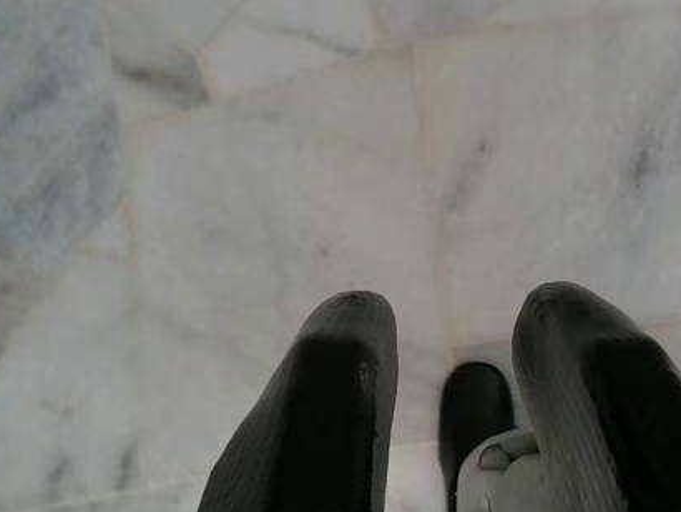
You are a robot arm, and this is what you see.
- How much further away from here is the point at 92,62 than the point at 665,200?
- 0.143 m
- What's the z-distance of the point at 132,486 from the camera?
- 0.710 m
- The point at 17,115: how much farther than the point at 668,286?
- 0.161 m
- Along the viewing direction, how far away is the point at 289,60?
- 0.748 m
